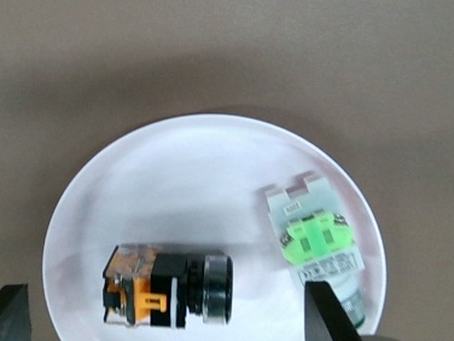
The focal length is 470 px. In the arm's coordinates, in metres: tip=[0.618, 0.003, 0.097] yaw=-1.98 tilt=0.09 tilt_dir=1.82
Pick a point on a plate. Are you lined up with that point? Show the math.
Plate: pixel (182, 179)
Going straight down, the gripper lands at: (187, 198)
Gap right in the picture ≈ -0.003 m
Gap up in the picture ≈ 0.011 m
Picture right, in the arm's axes = (cos(yaw), sin(yaw)) = (cos(-1.98), sin(-1.98)) = (-0.398, -0.917)
Picture up, in the arm's axes = (-sin(yaw), cos(yaw)) = (0.917, -0.398)
Move = gap right * picture right + gap up * picture up = -0.003 * (-0.398, -0.917) + 0.011 * (0.917, -0.398) = (0.011, -0.002) m
Goal = tip + move = (0.618, 0.003) + (0.011, -0.002) = (0.629, 0.001) m
Length of the move = sqrt(0.011^2 + (-0.002)^2) = 0.011 m
Lined up (within 0.02 m)? 0.011 < 0.02, so yes
